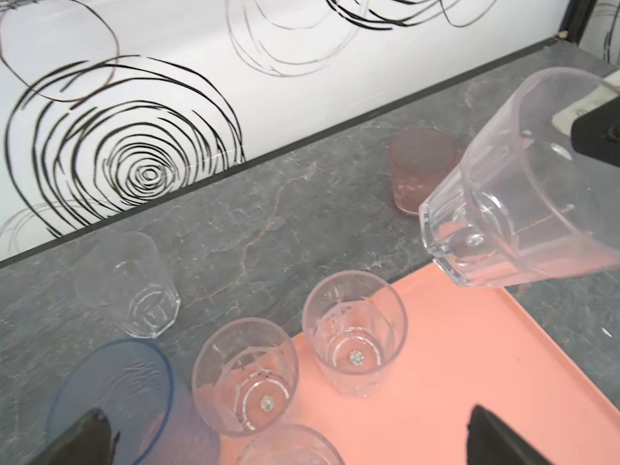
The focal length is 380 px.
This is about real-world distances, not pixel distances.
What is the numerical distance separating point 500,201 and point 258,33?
1.384 feet

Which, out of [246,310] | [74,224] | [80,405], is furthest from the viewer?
[74,224]

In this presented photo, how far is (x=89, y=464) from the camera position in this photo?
0.09 metres

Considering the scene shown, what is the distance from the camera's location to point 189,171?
0.59m

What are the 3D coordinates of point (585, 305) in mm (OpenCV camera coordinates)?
(271, 66, 397)

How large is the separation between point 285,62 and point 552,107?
414mm

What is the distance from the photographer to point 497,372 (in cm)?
36.8

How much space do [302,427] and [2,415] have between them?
344 millimetres

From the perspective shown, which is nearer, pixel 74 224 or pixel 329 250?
pixel 329 250

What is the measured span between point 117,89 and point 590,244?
50.9 cm

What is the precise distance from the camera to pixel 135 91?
481 millimetres

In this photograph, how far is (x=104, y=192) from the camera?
0.55 m

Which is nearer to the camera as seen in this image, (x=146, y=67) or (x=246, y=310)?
(x=246, y=310)

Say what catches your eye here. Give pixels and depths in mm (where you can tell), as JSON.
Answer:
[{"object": "clear faceted plastic tumbler", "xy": [545, 192]}, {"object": "blue-tinted tumbler", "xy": [113, 393]}, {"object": "tray", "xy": [485, 393], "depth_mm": 360}]

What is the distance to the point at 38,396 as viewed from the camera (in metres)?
0.40

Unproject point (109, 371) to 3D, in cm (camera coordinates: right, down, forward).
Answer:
(-14.4, 9.2, 27.2)

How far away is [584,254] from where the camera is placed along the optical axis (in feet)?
0.54

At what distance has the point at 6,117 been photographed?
0.44 metres
